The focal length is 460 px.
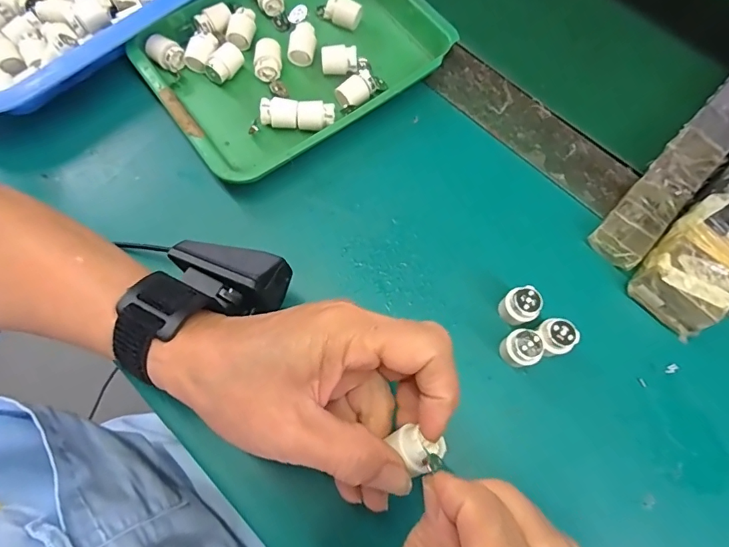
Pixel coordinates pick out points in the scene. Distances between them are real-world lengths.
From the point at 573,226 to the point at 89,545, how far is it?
34.6cm

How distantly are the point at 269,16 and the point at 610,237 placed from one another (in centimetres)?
31.4

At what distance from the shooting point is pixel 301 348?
18.8 cm

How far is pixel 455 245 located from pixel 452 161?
6.8 centimetres

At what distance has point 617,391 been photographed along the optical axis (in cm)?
30.1

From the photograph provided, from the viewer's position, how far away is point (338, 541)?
266 mm

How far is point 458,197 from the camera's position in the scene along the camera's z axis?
13.37 inches

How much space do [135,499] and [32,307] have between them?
12.6 cm

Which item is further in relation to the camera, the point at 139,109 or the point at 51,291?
the point at 139,109

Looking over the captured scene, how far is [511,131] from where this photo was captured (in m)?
0.358

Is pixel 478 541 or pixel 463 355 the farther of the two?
pixel 463 355

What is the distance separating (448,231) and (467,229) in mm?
14

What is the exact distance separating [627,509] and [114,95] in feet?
1.475

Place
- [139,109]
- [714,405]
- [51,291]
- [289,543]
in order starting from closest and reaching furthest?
[51,291]
[289,543]
[714,405]
[139,109]

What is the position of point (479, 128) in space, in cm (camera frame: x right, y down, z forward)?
(8.9, -11.3, 35.8)

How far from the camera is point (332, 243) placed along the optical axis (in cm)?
31.8

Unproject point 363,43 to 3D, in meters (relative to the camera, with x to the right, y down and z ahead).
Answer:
(-0.001, -0.194, 0.379)

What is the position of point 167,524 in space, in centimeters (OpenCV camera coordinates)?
(-12.1, 15.4, 28.6)

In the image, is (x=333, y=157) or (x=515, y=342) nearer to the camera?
(x=515, y=342)

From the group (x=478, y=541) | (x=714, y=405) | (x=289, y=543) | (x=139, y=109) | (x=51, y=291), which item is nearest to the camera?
(x=478, y=541)

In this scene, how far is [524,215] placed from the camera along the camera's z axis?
1.116 ft

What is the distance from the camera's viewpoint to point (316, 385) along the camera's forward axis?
197 millimetres

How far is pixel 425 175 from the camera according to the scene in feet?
1.125
